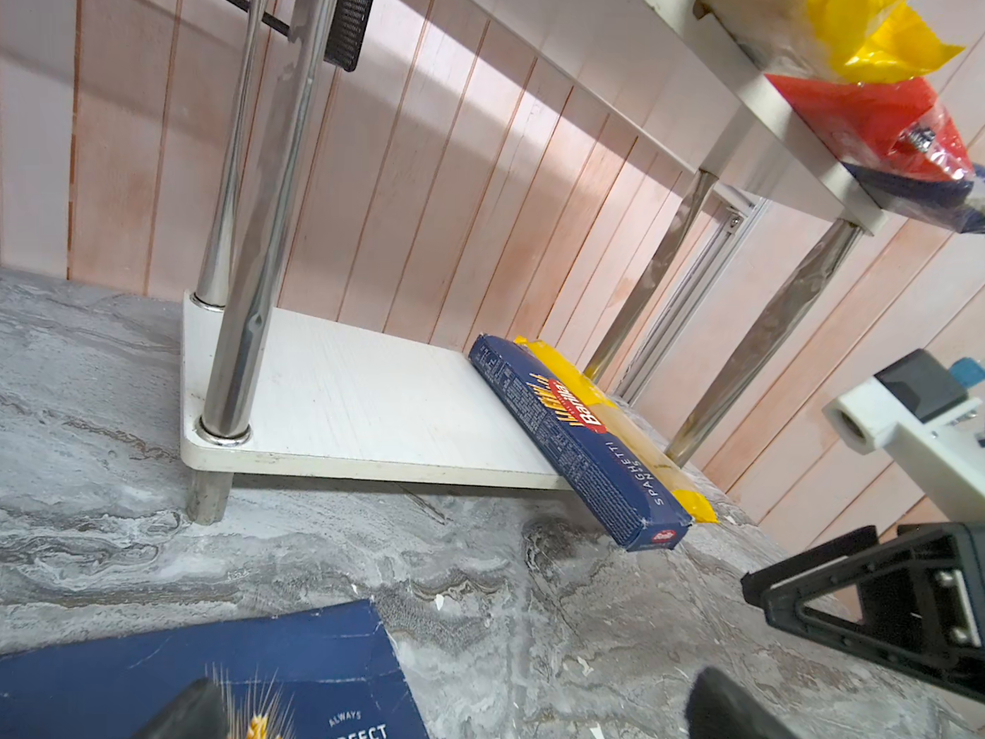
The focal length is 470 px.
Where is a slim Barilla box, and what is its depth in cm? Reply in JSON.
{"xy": [621, 492], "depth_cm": 35.8}
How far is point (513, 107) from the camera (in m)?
0.557
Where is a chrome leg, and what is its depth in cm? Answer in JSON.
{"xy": [819, 265], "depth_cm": 41.4}
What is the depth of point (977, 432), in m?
0.223
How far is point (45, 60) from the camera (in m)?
0.375
